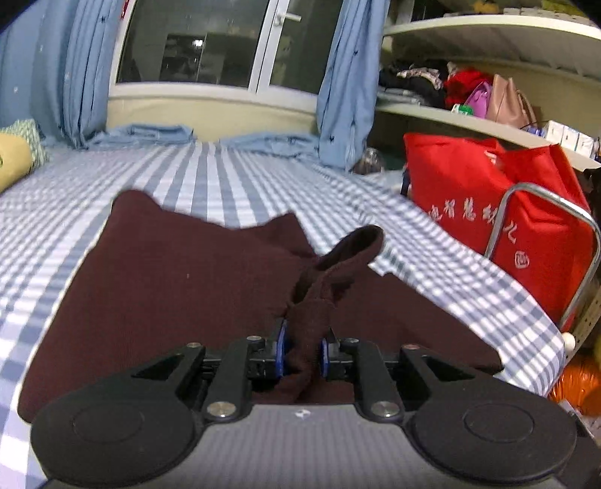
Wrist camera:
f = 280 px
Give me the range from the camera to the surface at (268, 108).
I'd estimate 131.2 cm.
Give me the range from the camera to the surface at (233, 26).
I'd estimate 108.5 cm.
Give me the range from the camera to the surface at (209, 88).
I'd estimate 116.1 cm.
